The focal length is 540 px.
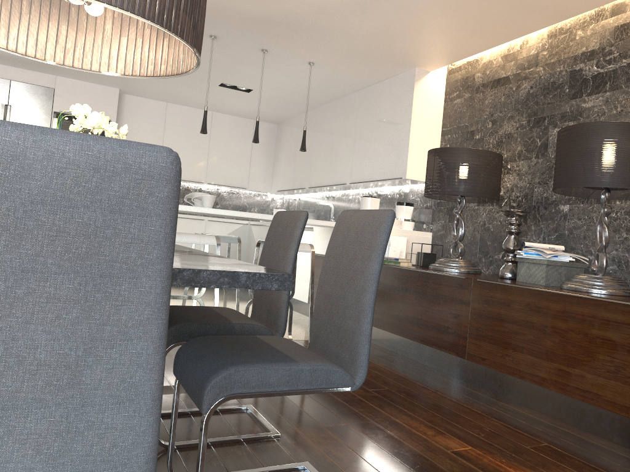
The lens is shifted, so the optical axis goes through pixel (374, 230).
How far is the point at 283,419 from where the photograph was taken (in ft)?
8.20

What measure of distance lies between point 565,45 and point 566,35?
7 centimetres

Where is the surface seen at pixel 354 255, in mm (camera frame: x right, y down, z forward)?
(-66, 84, 1796)

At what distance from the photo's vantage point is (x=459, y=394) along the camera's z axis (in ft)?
10.5

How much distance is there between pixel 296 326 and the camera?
5.09 meters

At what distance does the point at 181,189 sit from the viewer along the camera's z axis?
7.79 metres

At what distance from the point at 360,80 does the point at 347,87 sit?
342 millimetres

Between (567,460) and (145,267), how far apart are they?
6.96ft

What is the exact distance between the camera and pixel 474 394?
3257 millimetres

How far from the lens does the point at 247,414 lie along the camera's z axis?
252cm

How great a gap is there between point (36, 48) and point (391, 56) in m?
3.29

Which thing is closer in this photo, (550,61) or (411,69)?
(550,61)

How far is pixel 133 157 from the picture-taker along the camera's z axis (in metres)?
0.77

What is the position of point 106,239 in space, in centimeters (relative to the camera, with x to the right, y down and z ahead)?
(-39, 1, 78)

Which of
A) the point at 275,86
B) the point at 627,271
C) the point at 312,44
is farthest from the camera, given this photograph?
the point at 275,86

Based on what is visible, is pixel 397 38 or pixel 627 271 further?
pixel 397 38

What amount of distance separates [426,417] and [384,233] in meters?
1.40

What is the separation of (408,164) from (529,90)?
127 cm

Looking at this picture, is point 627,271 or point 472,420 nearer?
point 472,420

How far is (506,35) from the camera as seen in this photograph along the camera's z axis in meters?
4.07

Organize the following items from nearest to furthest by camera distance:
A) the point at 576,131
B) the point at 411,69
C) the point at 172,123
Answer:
the point at 576,131, the point at 411,69, the point at 172,123

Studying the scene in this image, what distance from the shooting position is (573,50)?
3874 mm

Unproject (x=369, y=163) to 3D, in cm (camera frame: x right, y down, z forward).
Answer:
(-5, -70, 558)
